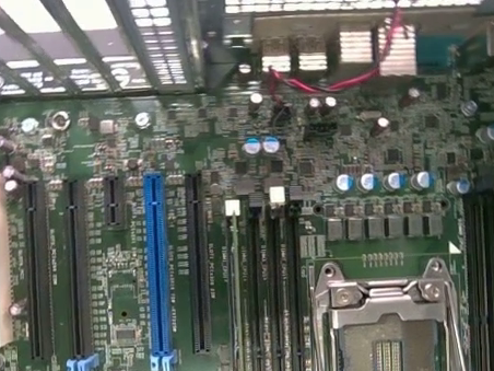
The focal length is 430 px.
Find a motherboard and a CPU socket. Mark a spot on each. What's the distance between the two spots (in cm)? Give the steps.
Motherboard: pixel (192, 250), depth ~ 21.5 cm
CPU socket: pixel (389, 359), depth ~ 22.2 cm
Difference across the image ~ 11.6 cm
Depth difference = 22.2 - 21.5 = 0.7 cm
Total distance = sqrt(difference across the image**2 + depth difference**2) = sqrt(11.6**2 + 0.7**2) = 11.6 cm
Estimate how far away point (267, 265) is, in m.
0.222
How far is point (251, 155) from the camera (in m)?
0.223
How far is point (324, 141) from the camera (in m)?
0.224
